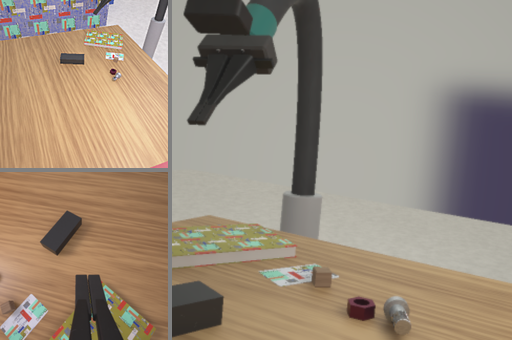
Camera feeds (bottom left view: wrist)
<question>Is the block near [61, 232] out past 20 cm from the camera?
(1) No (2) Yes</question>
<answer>(2) Yes</answer>
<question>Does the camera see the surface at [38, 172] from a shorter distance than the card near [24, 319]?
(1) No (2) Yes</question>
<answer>(1) No</answer>
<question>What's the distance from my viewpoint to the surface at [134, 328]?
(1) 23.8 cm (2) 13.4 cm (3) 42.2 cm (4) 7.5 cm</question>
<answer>(1) 23.8 cm</answer>
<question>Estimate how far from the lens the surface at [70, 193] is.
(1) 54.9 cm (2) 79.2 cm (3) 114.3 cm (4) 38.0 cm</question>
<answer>(4) 38.0 cm</answer>
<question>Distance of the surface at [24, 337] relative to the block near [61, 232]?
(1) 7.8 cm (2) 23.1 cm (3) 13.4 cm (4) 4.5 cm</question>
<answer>(2) 23.1 cm</answer>
